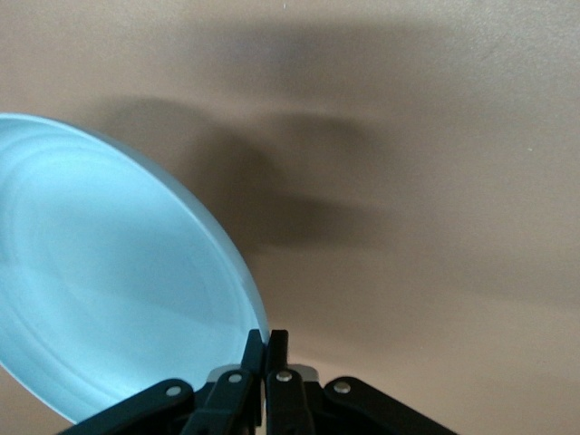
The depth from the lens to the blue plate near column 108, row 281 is 19.2 centimetres.
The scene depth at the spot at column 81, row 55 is 24.0 centimetres.
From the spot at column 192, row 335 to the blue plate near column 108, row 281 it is 5.5 centimetres.
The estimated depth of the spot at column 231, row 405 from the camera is 10.0 centimetres.
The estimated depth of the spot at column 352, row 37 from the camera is 18.7 centimetres.
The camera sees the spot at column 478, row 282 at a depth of 22.8 centimetres.
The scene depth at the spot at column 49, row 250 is 18.9 centimetres.
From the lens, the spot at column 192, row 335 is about 19.2 centimetres away.
